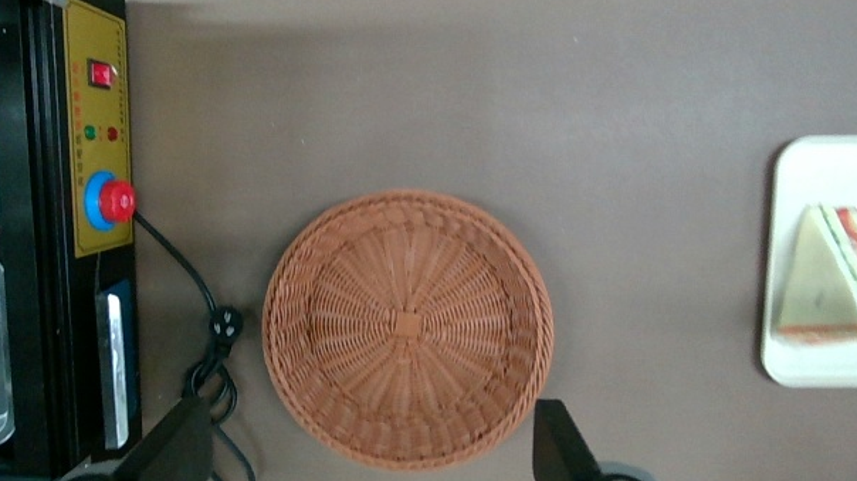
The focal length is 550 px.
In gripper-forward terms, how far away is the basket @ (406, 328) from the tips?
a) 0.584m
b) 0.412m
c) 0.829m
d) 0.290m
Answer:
b
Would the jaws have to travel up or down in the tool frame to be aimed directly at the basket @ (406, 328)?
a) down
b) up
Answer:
a
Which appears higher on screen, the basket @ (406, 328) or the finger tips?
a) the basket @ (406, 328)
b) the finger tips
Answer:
a
